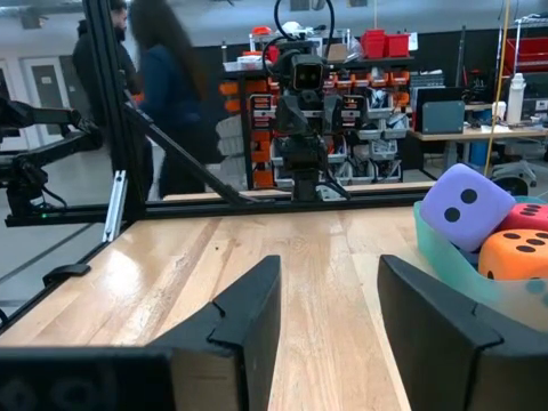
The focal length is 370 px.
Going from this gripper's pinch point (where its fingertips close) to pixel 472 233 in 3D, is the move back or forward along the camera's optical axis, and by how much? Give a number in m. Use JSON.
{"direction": "forward", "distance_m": 0.292}

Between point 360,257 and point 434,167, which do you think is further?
point 434,167

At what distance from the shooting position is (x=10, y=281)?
235.5 cm

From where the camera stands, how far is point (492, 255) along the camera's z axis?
376 mm

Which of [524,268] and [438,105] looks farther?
[438,105]

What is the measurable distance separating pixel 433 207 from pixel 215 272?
30.9 centimetres

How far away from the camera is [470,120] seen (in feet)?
7.972

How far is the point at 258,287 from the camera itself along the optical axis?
0.084m

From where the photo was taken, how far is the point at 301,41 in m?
0.621

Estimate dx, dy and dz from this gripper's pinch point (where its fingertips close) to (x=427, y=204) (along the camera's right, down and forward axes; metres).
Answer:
(0.164, -0.020, 0.321)

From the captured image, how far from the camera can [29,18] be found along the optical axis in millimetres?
4299

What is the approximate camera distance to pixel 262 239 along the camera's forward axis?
649 mm

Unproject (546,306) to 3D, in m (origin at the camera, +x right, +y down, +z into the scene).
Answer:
(0.253, 0.094, 0.331)

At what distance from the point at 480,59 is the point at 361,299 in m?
4.713

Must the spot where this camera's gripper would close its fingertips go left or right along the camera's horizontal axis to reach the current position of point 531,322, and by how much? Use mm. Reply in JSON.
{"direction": "right", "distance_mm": 229}

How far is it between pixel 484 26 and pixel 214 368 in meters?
5.191

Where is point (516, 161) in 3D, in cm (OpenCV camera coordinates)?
(246.0, -44.5, 364.3)

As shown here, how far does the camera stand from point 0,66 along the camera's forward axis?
4388mm

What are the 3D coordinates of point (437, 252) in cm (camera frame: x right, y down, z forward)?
(20.9, 6.0, 46.4)

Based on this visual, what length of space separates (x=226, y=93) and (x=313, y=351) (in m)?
2.581

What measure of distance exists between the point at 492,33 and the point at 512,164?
163.7cm

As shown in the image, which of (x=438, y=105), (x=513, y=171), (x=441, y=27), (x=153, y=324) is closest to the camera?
(x=153, y=324)

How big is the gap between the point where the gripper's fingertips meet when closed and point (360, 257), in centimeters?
46.0

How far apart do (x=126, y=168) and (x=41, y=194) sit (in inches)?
8.51

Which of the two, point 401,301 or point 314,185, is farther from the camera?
point 314,185

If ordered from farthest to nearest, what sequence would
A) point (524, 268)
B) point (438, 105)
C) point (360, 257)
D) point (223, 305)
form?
point (438, 105)
point (360, 257)
point (524, 268)
point (223, 305)

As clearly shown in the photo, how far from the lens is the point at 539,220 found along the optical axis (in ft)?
1.346
